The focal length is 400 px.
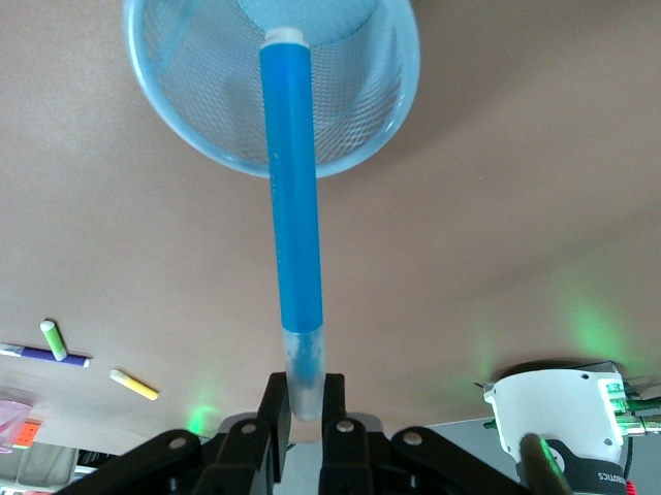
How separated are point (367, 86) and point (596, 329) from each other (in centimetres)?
43.2

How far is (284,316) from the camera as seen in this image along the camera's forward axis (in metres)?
0.139

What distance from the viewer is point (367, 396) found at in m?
0.720

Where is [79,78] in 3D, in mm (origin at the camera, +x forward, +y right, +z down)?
(241, -155, -104)

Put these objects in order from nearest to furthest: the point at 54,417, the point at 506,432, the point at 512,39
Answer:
the point at 512,39 < the point at 506,432 < the point at 54,417

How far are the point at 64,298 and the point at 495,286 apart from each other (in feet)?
1.638

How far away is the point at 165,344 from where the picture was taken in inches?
23.16

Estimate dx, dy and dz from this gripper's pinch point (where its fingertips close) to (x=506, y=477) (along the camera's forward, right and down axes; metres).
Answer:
(-0.071, 0.052, -0.006)

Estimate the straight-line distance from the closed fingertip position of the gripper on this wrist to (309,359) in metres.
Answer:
0.030

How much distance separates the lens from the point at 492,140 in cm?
25.6

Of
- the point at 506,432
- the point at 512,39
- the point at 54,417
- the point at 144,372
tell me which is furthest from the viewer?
the point at 54,417

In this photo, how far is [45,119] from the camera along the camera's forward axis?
26.7 cm

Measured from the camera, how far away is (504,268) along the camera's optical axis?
36.8 centimetres

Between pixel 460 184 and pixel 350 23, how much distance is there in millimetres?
138

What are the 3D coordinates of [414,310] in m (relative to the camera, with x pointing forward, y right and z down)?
(0.445, 0.091, 0.069)

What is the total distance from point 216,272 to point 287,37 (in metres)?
0.329

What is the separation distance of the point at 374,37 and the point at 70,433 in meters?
1.595

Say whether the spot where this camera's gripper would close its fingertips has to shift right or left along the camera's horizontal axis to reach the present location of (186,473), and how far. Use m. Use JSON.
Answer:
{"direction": "left", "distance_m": 0.028}

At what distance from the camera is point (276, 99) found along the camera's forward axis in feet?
0.372

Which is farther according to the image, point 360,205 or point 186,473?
point 360,205

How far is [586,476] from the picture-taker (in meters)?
0.457

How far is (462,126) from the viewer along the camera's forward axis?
0.249m

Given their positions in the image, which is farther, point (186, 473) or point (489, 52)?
point (489, 52)

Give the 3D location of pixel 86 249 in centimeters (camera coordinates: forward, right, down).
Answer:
(39.2, -24.4, 0.0)

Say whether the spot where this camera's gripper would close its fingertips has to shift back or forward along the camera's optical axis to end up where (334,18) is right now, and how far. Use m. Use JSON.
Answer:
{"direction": "forward", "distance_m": 0.036}

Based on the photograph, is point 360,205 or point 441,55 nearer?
point 441,55

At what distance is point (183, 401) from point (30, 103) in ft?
2.449
